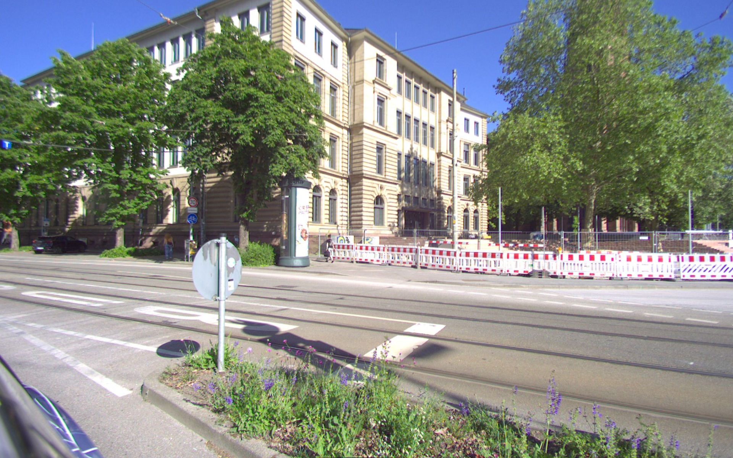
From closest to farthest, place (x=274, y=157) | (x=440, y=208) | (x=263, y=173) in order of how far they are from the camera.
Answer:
(x=274, y=157) → (x=263, y=173) → (x=440, y=208)

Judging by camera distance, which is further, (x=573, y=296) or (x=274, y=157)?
(x=274, y=157)

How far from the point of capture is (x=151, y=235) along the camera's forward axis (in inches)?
1316

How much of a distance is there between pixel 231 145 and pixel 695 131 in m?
27.3

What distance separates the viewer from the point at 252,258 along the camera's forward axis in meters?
19.8

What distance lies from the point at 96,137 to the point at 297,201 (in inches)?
594

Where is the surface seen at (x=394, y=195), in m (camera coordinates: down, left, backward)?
(-3.09, -3.28, -37.59)

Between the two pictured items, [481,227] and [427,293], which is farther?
[481,227]

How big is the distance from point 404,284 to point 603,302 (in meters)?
5.83

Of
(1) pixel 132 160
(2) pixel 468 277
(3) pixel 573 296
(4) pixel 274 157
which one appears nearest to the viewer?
(3) pixel 573 296

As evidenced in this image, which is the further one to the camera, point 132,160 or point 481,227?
point 481,227

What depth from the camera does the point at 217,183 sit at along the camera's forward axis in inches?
1170

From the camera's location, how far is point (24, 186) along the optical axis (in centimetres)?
3297

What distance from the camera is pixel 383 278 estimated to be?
50.5ft

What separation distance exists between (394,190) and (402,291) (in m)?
27.3

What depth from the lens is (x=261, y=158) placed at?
20108 millimetres

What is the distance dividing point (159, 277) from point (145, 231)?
22807 mm

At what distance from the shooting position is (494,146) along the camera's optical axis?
30432mm

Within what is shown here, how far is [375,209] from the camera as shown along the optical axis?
35912mm

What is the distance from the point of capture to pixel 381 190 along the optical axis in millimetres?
35746

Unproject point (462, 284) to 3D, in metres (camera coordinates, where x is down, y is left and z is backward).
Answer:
(1.89, -3.48, -13.09)

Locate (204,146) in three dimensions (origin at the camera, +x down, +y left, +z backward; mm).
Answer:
(-3624, 7139, -17440)

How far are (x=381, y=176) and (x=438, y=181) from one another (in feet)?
37.5
